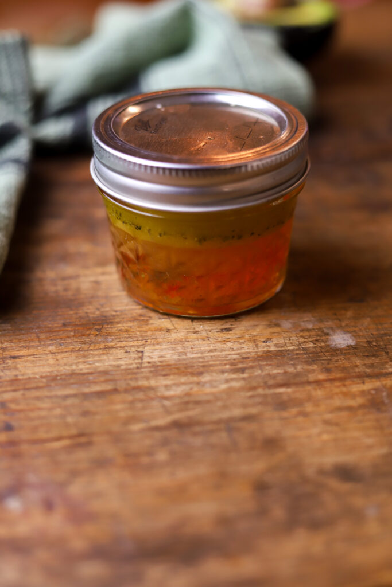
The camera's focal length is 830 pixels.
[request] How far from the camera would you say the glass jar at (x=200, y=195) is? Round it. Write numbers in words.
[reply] Twenty-six centimetres.
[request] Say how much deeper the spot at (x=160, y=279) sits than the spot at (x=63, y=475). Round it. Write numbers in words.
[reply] Four centimetres.
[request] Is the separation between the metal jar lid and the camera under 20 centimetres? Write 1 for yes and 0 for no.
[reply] 0
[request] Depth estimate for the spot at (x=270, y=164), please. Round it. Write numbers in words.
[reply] Twenty-seven centimetres.
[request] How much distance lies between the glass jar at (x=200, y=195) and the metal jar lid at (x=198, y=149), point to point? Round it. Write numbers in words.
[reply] Two centimetres.
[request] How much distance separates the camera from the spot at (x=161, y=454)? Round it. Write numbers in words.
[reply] Twenty-five centimetres.
